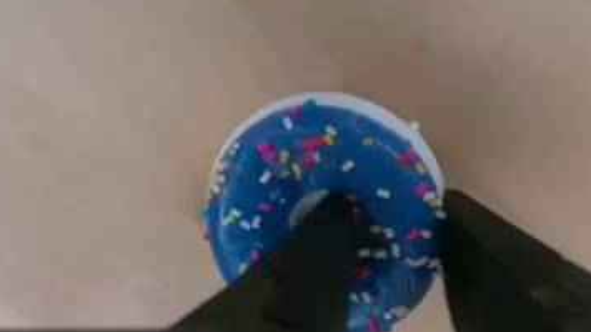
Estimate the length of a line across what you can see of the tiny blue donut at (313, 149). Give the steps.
Real span: about 4.4 cm
Opposite edges: (220, 157), (439, 256)
Span in the image = sqrt((439 - 220)^2 + (256 - 157)^2) = 240 px
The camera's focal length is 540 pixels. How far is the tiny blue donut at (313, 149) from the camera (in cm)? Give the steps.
Distance = focal length * real span / span in the image = 540 * 4.4 / 240 = 9.9 cm
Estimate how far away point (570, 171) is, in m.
0.120
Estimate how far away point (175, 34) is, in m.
0.116
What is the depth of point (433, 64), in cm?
11.5
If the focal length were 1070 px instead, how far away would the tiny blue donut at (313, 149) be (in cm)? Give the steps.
Distance = focal length * real span / span in the image = 1070 * 4.4 / 240 = 19.6 cm
